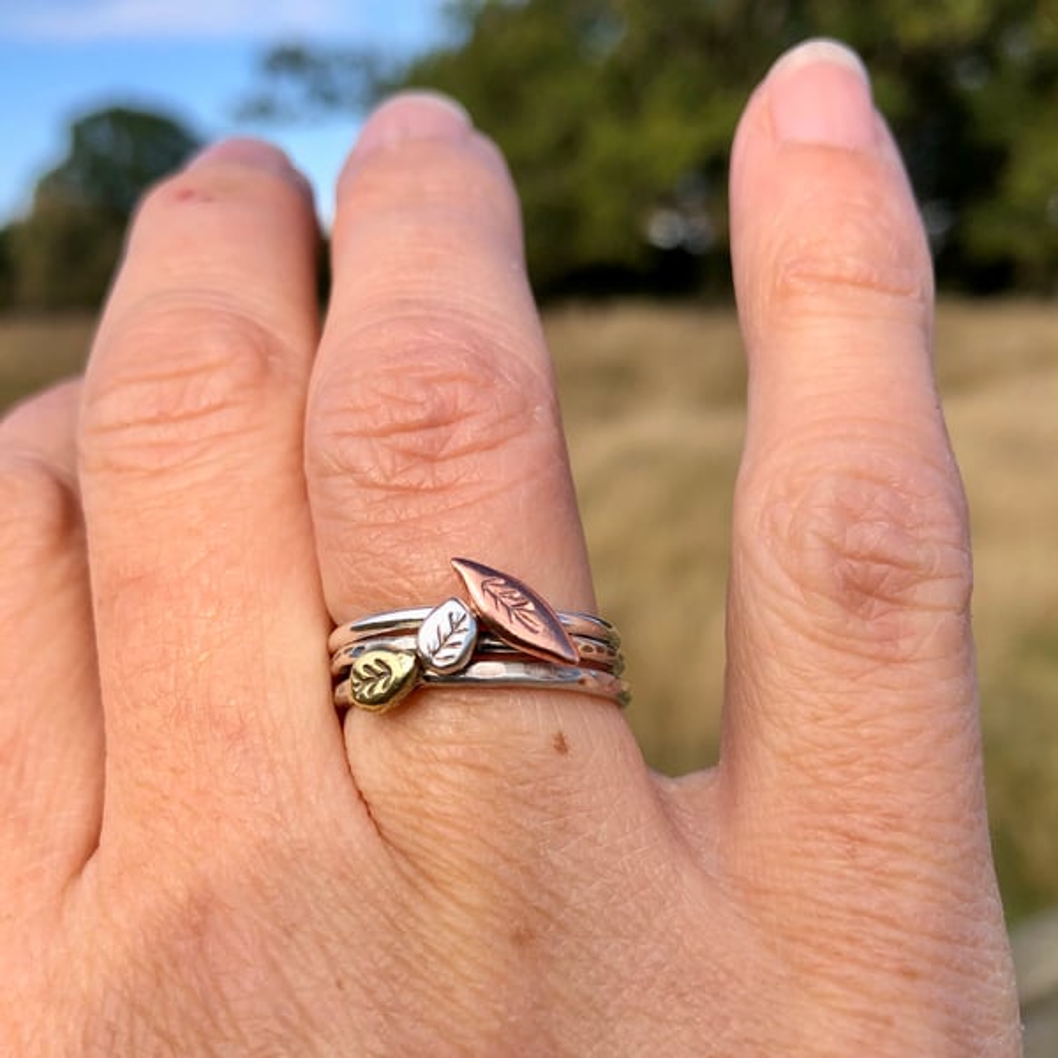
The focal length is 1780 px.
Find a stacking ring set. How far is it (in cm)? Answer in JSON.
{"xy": [476, 648], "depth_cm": 12.3}
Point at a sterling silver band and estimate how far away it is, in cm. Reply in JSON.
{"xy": [515, 679], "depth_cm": 12.3}
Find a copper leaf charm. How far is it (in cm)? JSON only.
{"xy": [515, 612], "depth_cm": 12.2}
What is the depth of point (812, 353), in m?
0.139
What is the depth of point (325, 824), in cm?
12.5
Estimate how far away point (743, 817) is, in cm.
12.9
